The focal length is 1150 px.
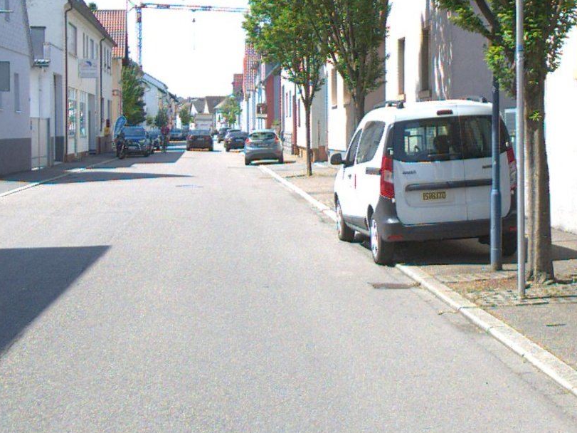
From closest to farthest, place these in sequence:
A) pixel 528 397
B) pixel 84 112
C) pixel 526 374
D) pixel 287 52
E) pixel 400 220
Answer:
pixel 528 397 → pixel 526 374 → pixel 400 220 → pixel 287 52 → pixel 84 112

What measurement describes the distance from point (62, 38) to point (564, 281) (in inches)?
1713

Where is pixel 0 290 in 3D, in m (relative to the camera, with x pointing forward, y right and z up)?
(11.04, -2.75, -0.67)

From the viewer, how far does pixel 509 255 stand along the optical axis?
13.3 meters

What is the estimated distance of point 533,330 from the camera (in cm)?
859

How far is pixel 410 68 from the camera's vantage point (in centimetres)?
2725

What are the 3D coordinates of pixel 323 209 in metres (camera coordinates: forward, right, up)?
(21.89, 0.67, 0.12)

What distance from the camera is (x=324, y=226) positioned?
18.2m

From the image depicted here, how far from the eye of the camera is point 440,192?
1306 cm

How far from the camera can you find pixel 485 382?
7115 millimetres

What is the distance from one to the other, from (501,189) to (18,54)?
2959cm

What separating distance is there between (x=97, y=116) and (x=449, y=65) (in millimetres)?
46041

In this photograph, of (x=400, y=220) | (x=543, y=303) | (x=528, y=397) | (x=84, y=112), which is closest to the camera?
(x=528, y=397)

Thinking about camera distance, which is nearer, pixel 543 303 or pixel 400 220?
pixel 543 303

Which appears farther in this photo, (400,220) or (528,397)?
(400,220)

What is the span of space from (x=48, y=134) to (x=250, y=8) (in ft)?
45.8

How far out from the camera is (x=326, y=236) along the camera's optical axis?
54.9 feet

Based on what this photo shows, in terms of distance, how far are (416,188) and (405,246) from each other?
35.0 inches

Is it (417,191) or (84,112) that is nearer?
(417,191)

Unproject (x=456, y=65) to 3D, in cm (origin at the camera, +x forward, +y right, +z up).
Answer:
(2288, 337, 287)

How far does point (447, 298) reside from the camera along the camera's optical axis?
10.6 meters

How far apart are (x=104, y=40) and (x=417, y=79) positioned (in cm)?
4838

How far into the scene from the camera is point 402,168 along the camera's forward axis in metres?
13.0
